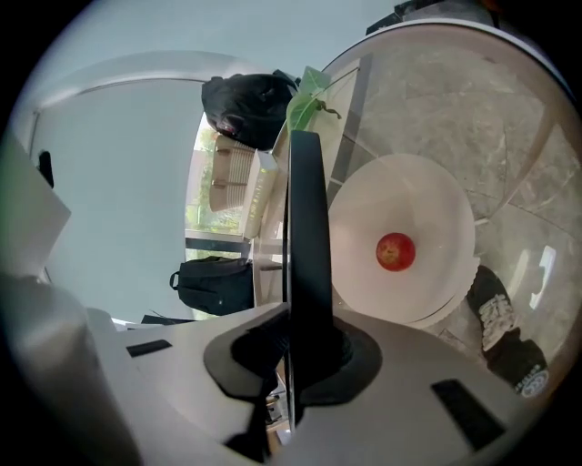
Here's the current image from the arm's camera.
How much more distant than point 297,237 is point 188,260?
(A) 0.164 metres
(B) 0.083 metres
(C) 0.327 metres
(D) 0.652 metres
D
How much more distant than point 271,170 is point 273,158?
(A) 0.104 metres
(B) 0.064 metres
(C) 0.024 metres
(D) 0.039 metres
B
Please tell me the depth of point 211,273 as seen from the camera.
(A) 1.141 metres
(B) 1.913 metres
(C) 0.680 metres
C
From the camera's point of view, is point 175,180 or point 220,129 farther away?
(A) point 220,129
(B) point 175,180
B
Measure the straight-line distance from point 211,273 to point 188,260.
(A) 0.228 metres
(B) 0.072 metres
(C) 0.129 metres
A
